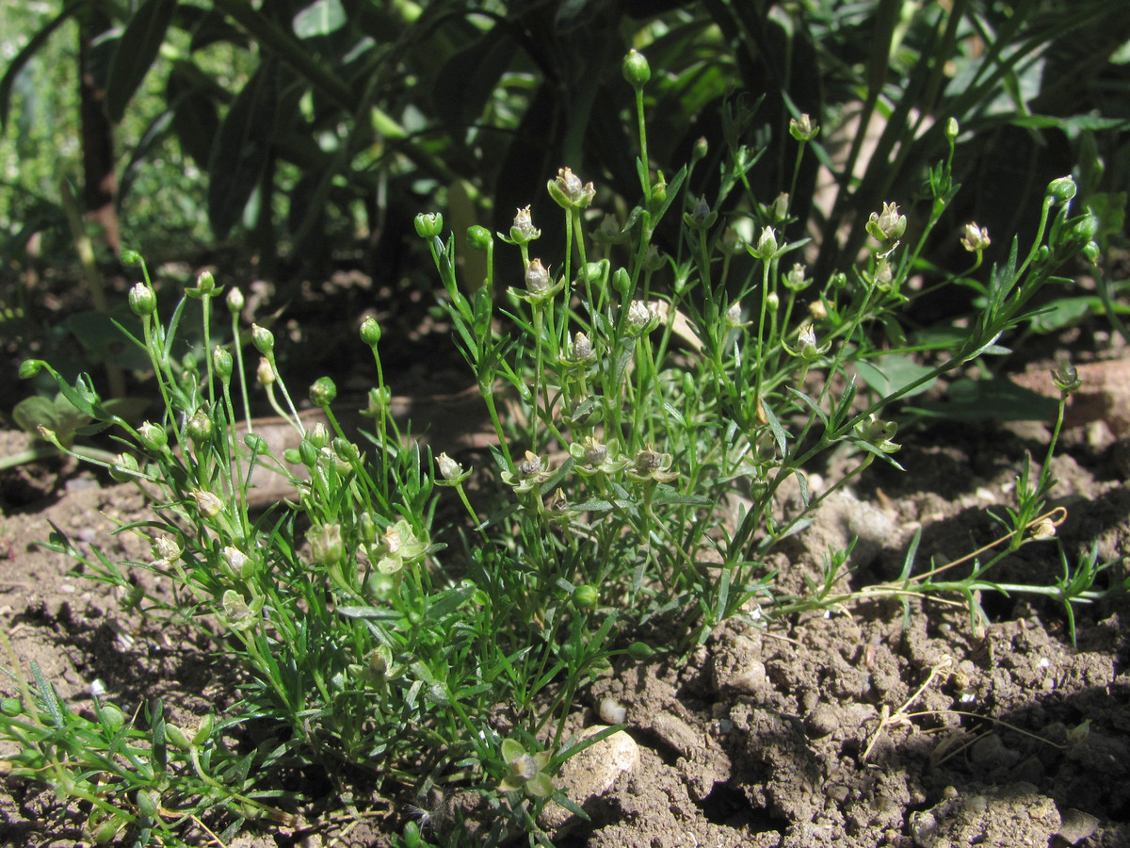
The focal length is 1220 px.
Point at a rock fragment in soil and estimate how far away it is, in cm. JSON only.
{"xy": [591, 774], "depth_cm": 14.7}
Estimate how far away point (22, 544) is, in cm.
19.5
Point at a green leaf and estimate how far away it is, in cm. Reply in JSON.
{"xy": [242, 148], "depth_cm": 23.3}
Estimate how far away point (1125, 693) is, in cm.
15.3
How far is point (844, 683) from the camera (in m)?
0.155
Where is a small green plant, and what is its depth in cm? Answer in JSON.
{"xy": [711, 379], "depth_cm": 16.0}
